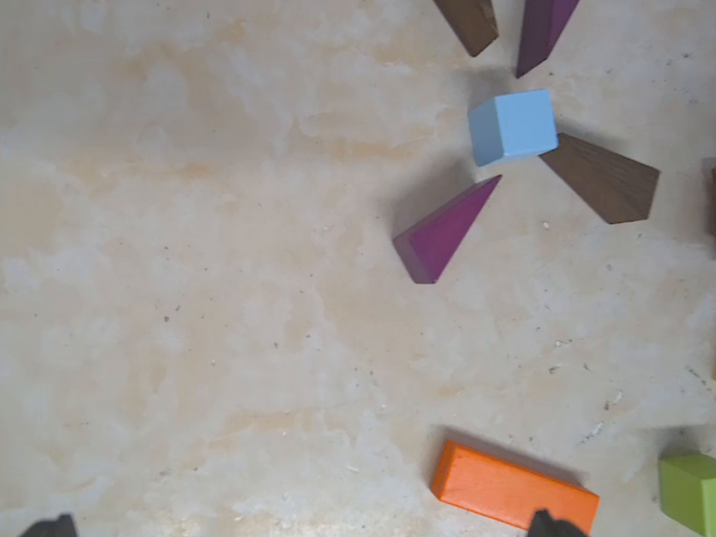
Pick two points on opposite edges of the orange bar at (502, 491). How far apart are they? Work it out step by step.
True size ≈ 8.9 cm
Endpoints: (437, 467), (591, 524)
Size in pixels = √((591 - 437)² + (524 - 467)²) = 164 px
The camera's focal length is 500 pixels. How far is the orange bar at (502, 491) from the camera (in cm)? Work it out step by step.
Depth = focal length × true size / size in pixels = 500 × 8.9 / 164 = 27.1 cm
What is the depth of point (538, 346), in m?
0.283
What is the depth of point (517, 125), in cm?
25.5
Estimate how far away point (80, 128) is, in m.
0.259
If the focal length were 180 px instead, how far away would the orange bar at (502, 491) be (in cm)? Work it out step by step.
Depth = focal length × true size / size in pixels = 180 × 8.9 / 164 = 9.8 cm
